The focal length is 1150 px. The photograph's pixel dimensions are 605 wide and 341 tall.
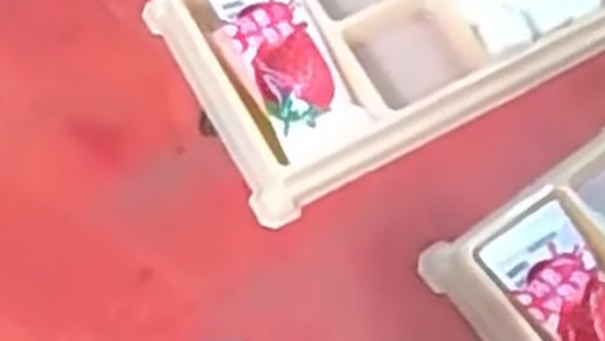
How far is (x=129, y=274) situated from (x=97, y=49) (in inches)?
2.77

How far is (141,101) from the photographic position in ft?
1.08

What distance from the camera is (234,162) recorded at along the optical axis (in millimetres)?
319

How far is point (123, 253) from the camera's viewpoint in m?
0.31

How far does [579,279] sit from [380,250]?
0.05 m

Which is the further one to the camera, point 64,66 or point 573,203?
point 64,66

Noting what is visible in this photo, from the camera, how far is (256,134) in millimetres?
314

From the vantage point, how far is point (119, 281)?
12.08 inches

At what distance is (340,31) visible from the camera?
1.072ft

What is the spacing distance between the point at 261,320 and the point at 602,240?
0.09 metres

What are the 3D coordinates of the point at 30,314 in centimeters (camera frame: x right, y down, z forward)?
(-7.0, 3.7, 30.5)

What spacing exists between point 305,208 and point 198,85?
0.05 m

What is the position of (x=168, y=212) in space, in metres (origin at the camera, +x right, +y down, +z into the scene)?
(-0.036, 0.011, 0.316)

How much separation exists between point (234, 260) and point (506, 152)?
8.1 cm

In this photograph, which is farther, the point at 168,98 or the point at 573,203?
the point at 168,98

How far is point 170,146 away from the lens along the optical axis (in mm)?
324

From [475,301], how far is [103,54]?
12.9 centimetres

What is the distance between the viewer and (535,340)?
28.7cm

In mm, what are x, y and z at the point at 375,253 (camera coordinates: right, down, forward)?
(20, 22, 309)

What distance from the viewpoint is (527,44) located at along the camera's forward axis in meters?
0.32
